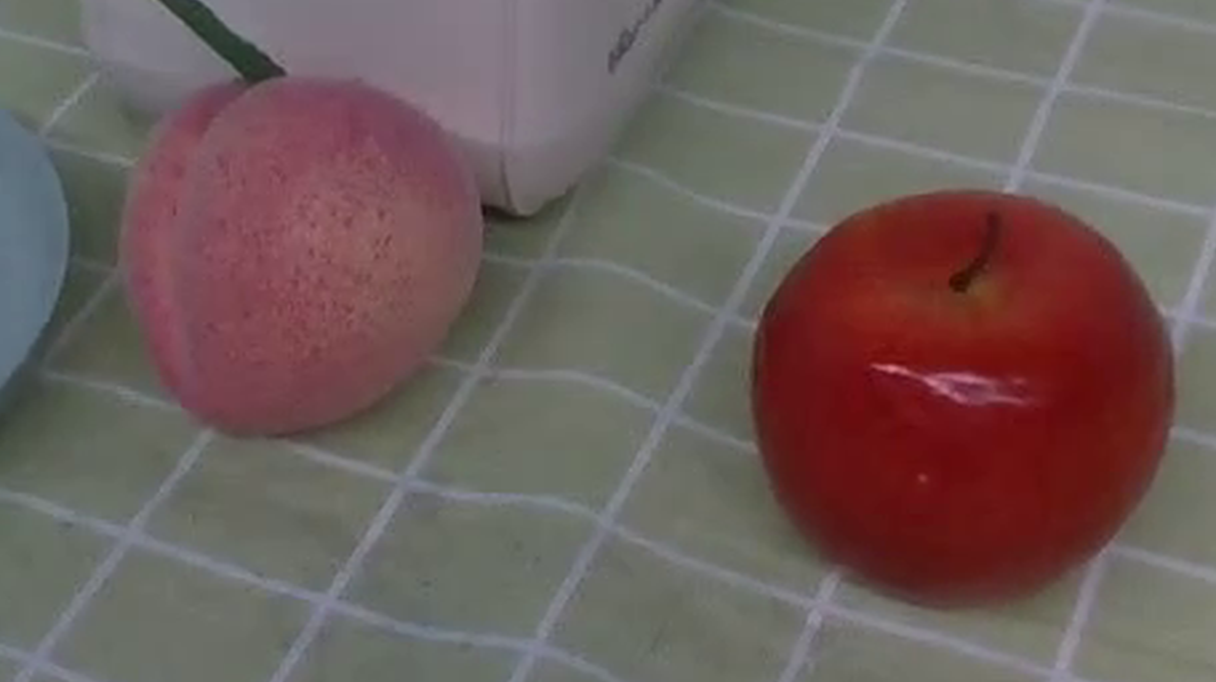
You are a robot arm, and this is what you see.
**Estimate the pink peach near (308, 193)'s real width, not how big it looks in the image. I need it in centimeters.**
About 7.7 centimeters.

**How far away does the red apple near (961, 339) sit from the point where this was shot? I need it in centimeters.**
About 45.3 centimeters.

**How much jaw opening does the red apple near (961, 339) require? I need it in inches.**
About 3.1 inches.

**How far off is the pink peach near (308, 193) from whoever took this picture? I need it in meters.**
About 0.501 meters.

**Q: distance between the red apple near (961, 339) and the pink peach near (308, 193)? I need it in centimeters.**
About 13.5 centimeters.

